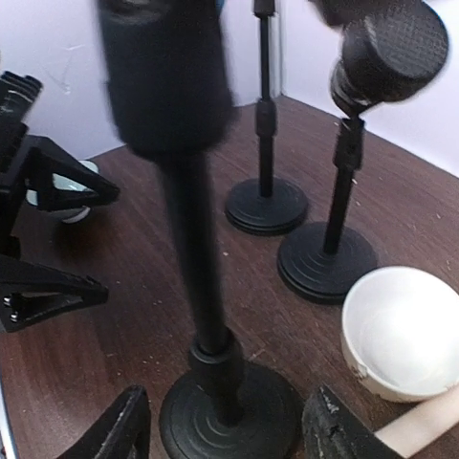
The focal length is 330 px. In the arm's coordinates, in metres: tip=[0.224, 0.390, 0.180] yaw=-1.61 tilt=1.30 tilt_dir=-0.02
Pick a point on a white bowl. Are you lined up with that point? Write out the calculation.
White bowl: at (408, 327)
Where the gripper would land if it went straight down: below the picture
Gap right in the picture ~ 0.156 m
Gap up in the picture ~ 0.099 m
Picture right, in the arm's axes = (cos(yaw), sin(yaw)) = (cos(-1.61), sin(-1.61)) = (-0.039, -0.999)
Picture up, in the arm's axes = (-sin(yaw), cos(yaw)) = (0.999, -0.039)
Move = gap right * picture right + gap up * picture up = 0.156 * (-0.039, -0.999) + 0.099 * (0.999, -0.039) = (0.093, -0.160) m
New position = tip + move = (0.224, 0.390) + (0.093, -0.160) = (0.317, 0.230) m
Distance to move = sqrt(0.093**2 + (-0.160)**2) = 0.185 m
Lined up (within 0.02 m)? 0.185 >= 0.02, so no
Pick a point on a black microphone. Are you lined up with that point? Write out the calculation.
Black microphone: at (395, 50)
Where the gripper would land if it went straight down: below the picture
Gap right in the picture ~ 0.069 m
Gap up in the picture ~ 0.075 m
Picture right, in the arm's axes = (cos(yaw), sin(yaw)) = (cos(-1.61), sin(-1.61)) = (-0.039, -0.999)
Picture up, in the arm's axes = (-sin(yaw), cos(yaw)) = (0.999, -0.039)
Move = gap right * picture right + gap up * picture up = 0.069 * (-0.039, -0.999) + 0.075 * (0.999, -0.039) = (0.072, -0.072) m
New position = tip + move = (0.224, 0.390) + (0.072, -0.072) = (0.296, 0.318) m
Distance to move = sqrt(0.072**2 + (-0.072)**2) = 0.102 m
Lined up (within 0.02 m)? 0.102 >= 0.02, so no
